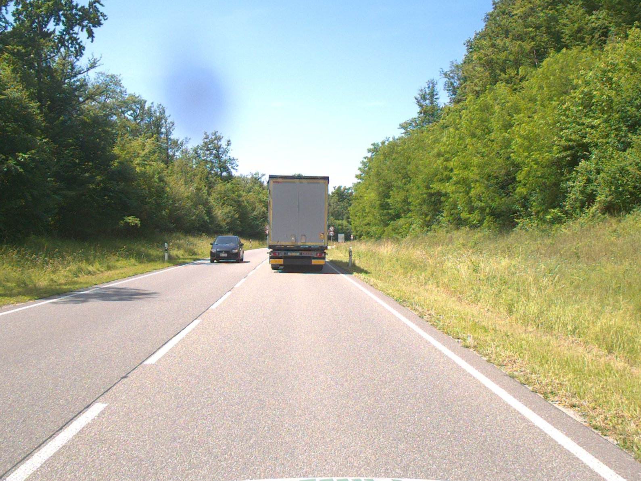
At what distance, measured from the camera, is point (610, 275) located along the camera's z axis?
569 inches

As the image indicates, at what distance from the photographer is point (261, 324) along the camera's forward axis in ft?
37.3

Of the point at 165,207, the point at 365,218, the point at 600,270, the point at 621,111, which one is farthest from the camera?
the point at 365,218

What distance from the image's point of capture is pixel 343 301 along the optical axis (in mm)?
15491

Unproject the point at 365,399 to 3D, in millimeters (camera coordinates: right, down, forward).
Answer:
(427, 1443, 6221)

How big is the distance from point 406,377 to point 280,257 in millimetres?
20449

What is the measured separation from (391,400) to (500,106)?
27.5 meters

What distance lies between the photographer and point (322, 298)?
53.7 feet

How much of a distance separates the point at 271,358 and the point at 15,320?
19.2 feet

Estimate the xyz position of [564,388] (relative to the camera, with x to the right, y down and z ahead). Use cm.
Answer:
(247, 143, 664)

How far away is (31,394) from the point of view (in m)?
6.28

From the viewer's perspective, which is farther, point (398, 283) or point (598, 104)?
point (598, 104)

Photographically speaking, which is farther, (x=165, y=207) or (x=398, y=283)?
(x=165, y=207)

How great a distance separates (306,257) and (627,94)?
536 inches

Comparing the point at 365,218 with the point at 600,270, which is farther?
the point at 365,218

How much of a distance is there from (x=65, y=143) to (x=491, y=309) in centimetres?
3097

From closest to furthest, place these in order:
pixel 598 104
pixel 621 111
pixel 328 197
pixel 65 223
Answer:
1. pixel 621 111
2. pixel 598 104
3. pixel 328 197
4. pixel 65 223

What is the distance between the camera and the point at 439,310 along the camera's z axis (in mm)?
13763

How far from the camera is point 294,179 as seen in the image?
88.8 ft

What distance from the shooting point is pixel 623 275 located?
541 inches

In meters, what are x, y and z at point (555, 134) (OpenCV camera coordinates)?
(8.67, -3.72, 24.10)

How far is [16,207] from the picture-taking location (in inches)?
1067

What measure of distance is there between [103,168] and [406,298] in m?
28.5
